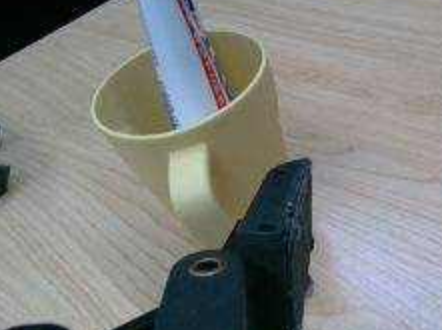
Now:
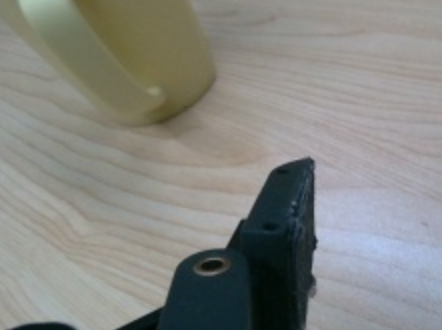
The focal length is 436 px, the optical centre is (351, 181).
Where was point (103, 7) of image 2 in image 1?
[226, 177]
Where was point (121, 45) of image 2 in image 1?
[232, 202]
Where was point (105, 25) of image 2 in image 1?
[224, 190]
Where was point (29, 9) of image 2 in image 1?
[177, 200]
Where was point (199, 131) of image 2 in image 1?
hidden
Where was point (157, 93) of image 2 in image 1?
hidden
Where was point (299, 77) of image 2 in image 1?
[378, 222]
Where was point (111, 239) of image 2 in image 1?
out of view
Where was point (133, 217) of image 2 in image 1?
out of view
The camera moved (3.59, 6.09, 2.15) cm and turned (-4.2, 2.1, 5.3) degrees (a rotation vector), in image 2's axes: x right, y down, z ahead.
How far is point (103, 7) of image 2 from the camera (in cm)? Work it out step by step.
Match in image 1: (226, 177)
Lens distortion: small
With the camera's turn undone = (226, 177) rotated by (4.2, -2.1, -5.3) degrees = (207, 157)
Shift in y = 157 − 7 = 150 px
Pixels from centre = 157 − 181 = -24 px
Depth = (focal length × move down − pixels from centre × move ahead) / shift = (436 × 6.09 − (-24) × 2.15) / 150 = (2655.24 − (-51.6)) / 150 = 2706.84 / 150 = 18.0 cm
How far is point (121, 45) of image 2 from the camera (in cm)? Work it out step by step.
Match in image 1: (232, 202)
Lens distortion: small
With the camera's turn undone = (232, 202) rotated by (4.2, -2.1, -5.3) degrees = (216, 182)
Shift in y = 182 − 45 = 137 px
Pixels from centre = 182 − 181 = 1 px
Depth = (focal length × move down − pixels from centre × move ahead) / shift = (436 × 6.09 − 1 × 2.15) / 137 = (2655.24 − 2.15) / 137 = 2653.09 / 137 = 19.4 cm
